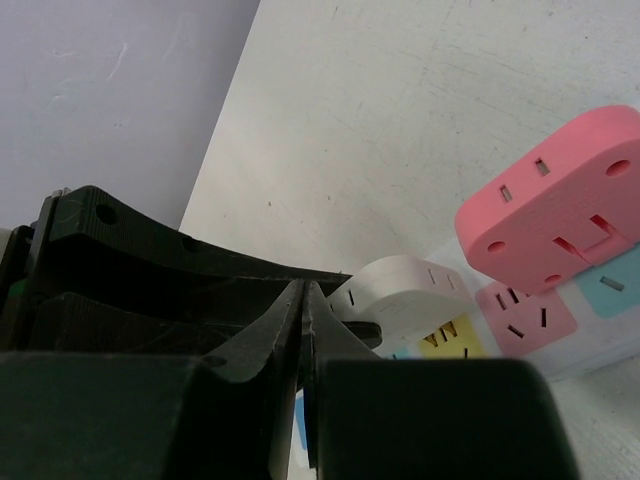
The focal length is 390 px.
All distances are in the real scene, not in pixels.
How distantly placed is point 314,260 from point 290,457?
0.269 meters

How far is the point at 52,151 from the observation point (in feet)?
1.909

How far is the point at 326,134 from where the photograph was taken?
36.3cm

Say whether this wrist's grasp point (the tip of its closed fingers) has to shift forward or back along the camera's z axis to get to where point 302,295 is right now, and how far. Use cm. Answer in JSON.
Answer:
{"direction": "back", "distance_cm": 2.4}

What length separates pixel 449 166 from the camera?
24.8 centimetres

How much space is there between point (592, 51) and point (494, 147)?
6.2 cm

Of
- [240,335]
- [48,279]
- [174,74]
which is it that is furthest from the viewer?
[174,74]

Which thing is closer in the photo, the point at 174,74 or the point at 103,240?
the point at 103,240

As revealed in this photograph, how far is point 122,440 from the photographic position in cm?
2.9

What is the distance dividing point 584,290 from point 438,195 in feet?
0.375

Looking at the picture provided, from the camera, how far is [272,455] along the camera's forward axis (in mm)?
70

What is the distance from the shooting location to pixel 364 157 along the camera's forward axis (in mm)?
316

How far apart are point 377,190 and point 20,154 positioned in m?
0.559

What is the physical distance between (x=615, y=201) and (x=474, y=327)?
3.43 inches

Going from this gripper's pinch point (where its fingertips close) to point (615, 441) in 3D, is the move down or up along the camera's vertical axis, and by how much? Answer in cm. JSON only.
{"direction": "down", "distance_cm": 6.5}

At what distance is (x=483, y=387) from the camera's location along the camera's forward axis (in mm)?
32

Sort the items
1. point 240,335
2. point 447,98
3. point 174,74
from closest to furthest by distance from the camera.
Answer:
point 240,335 < point 447,98 < point 174,74

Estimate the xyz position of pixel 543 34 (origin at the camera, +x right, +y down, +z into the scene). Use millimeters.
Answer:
(122, -115, 211)

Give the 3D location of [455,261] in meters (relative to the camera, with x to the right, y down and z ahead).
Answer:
(0.074, 0.008, 0.214)

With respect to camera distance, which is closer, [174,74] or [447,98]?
[447,98]

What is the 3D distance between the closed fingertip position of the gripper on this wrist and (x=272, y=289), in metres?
0.015

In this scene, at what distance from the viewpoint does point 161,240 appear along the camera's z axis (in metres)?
0.140

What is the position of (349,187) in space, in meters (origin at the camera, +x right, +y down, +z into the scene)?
(0.024, -0.048, 0.325)

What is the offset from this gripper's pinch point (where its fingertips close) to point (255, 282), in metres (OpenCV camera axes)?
(-0.019, -0.002, 0.004)

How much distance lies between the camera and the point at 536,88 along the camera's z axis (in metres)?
0.210

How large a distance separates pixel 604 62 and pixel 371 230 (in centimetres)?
16.6

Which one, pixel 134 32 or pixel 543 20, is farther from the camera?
pixel 134 32
